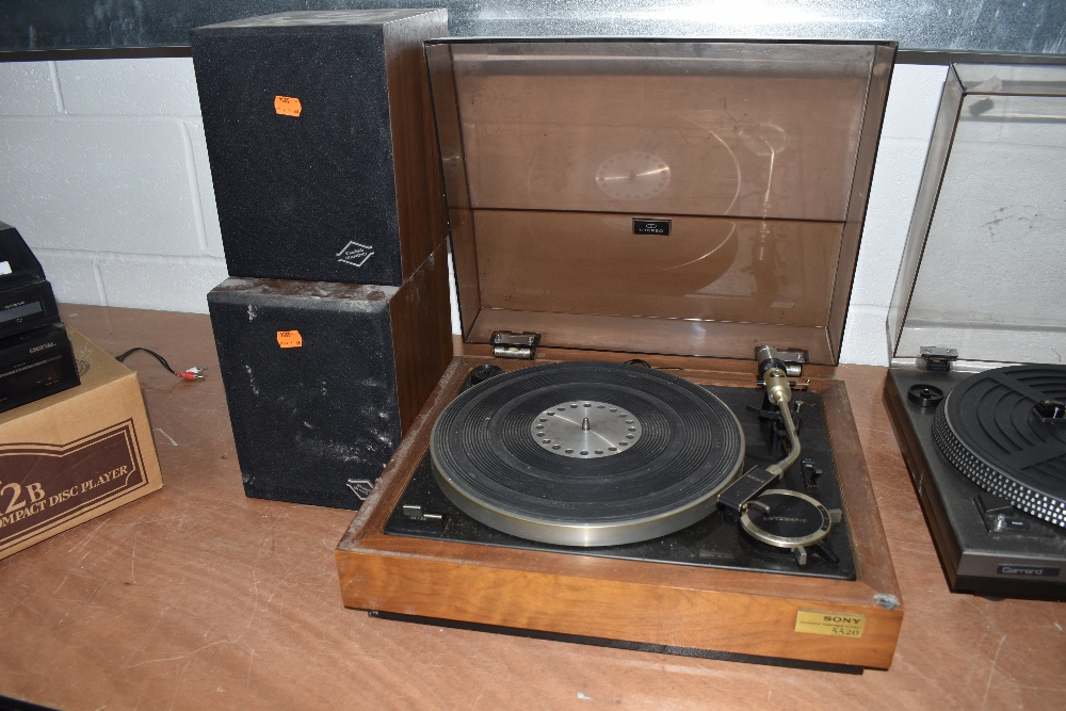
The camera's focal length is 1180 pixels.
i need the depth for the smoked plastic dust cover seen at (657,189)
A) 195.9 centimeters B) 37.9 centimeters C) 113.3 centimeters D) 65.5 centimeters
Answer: C) 113.3 centimeters
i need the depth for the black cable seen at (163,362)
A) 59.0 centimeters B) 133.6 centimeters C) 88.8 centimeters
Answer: B) 133.6 centimeters
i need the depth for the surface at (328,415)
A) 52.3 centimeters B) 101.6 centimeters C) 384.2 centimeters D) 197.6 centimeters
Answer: B) 101.6 centimeters
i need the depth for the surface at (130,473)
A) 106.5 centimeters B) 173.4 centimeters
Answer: A) 106.5 centimeters
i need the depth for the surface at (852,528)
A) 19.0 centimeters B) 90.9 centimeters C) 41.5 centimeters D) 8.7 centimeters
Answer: B) 90.9 centimeters
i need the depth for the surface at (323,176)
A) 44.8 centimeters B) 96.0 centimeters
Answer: B) 96.0 centimeters
